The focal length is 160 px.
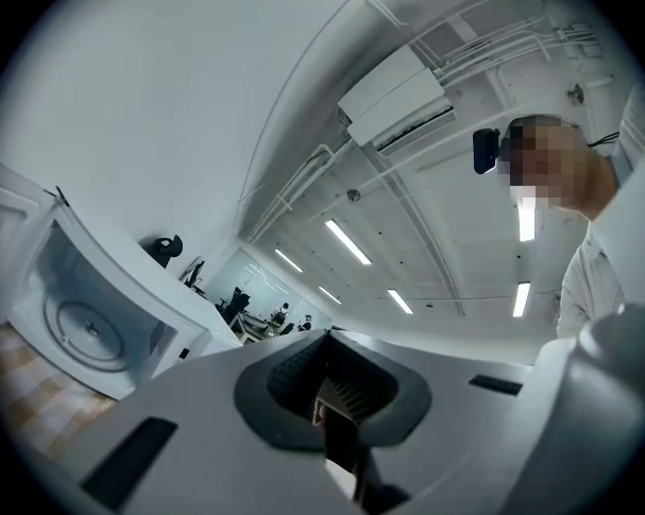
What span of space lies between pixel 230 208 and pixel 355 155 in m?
2.096

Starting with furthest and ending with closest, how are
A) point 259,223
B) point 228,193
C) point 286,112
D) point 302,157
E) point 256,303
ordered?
1. point 256,303
2. point 259,223
3. point 302,157
4. point 228,193
5. point 286,112

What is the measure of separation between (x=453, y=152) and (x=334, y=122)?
158.3 centimetres

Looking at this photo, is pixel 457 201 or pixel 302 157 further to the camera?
pixel 302 157

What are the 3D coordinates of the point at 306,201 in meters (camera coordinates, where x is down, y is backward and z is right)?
(-1.341, -3.695, -0.382)

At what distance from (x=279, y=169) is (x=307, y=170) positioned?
2.860ft

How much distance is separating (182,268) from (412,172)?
3.681m

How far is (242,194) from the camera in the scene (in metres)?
2.091

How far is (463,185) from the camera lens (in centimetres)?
162.3

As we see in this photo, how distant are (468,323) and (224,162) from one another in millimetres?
5692

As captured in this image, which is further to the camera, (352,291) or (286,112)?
(352,291)

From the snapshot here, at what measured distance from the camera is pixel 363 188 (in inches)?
106.81

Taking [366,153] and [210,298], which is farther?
[210,298]

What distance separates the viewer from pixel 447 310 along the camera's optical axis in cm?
356.8

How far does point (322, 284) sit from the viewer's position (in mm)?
5755

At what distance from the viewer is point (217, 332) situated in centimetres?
25.1

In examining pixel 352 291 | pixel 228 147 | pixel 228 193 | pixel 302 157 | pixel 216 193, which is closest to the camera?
pixel 228 147

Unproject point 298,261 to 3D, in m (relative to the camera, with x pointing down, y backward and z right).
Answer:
(0.150, -5.628, -0.862)

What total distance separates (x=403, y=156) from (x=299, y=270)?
4.600 m

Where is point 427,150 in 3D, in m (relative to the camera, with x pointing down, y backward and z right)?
(-1.042, -1.212, 1.014)

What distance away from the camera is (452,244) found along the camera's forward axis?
91.80 inches

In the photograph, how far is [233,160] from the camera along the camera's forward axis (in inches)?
44.88

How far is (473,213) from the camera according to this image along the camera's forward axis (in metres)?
1.779
